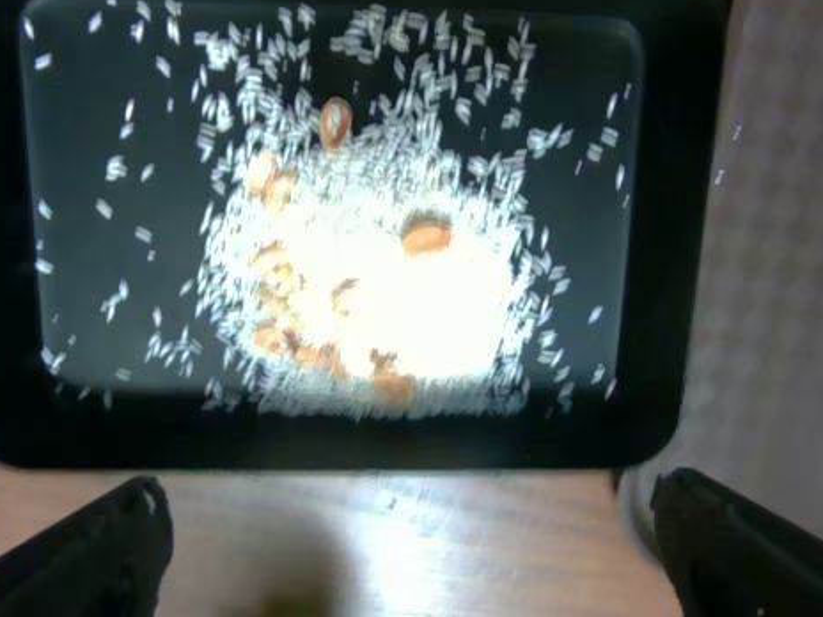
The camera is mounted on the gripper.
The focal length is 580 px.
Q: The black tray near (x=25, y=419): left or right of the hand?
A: left
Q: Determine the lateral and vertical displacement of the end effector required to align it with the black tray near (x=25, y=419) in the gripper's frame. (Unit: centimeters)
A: left: 15.2 cm, down: 7.2 cm
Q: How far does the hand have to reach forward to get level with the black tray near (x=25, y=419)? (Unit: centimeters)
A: 11.3 cm
